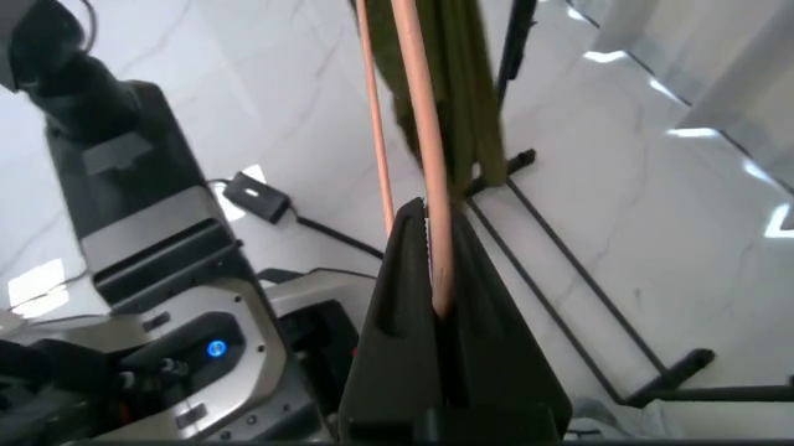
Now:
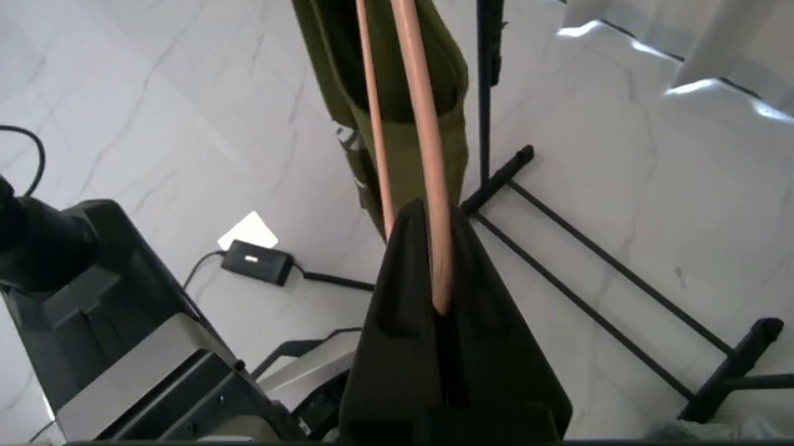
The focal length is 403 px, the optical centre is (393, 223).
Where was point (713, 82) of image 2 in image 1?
[713, 132]
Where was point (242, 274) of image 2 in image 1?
[240, 205]
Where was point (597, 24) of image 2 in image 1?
[622, 55]
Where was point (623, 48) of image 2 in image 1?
[640, 83]
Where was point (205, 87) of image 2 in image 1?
[242, 25]
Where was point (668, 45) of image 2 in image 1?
[681, 89]
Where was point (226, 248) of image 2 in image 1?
[230, 178]
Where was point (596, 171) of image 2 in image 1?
[587, 187]
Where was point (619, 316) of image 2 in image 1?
[575, 319]
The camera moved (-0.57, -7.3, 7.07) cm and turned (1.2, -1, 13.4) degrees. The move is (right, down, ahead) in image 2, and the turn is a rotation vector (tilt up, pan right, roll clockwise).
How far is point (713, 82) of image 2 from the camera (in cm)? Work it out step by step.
Same point in image 1: (713, 132)
Lens distortion: small
Corrected for the turn = (713, 132) rotated by (-1.2, 1, -13.4) degrees = (693, 67)
Shift in x = 693 - 713 = -20 px
Pixels from centre = 693 - 393 = 300 px
Depth = (focal length × move right - pixels from centre × move ahead) / shift = (403 × (-0.57) - 300 × 7.07) / (-20) = (-229.71 - 2121) / (-20) = -2350.71 / (-20) = 117.5 cm
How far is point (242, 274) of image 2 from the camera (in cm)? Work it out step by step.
Same point in image 1: (240, 205)
Lens distortion: small
Corrected for the turn = (240, 205) rotated by (-1.2, 1, -13.4) degrees = (249, 248)
Shift in y = 248 - 274 = -26 px
Pixels from centre = 248 - 223 = 25 px
Depth = (focal length × move down - pixels from centre × move ahead) / shift = (403 × (-7.3) - 25 × 7.07) / (-26) = (-2941.9 - 176.75) / (-26) = -3118.65 / (-26) = 119.9 cm
